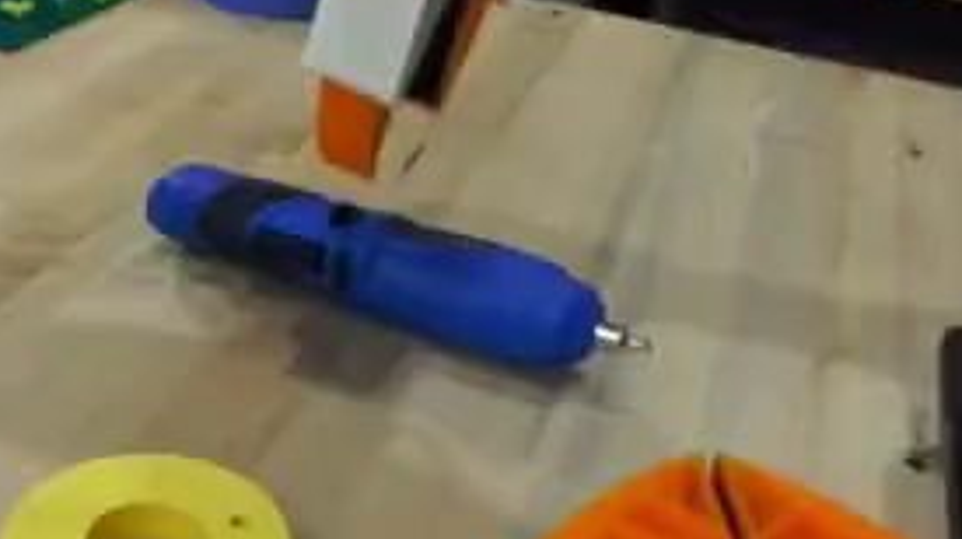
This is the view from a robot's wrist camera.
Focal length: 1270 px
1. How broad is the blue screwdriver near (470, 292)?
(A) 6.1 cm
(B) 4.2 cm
(B) 4.2 cm
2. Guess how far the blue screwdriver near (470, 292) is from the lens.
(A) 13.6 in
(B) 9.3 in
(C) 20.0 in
(C) 20.0 in
